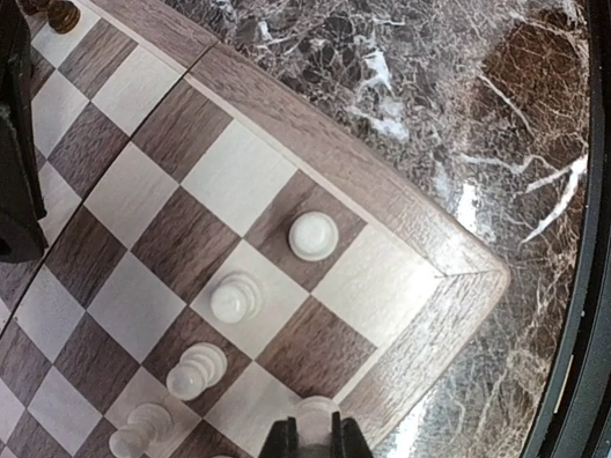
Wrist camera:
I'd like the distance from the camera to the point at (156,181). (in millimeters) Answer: The depth is 137 mm.
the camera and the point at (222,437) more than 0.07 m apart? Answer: yes
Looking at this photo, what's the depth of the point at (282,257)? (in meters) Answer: Its depth is about 0.133 m.
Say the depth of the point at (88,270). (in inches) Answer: Roughly 5.3 in from the viewpoint.
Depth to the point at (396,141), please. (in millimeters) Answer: Maybe 160 mm.
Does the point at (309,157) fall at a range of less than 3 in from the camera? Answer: no
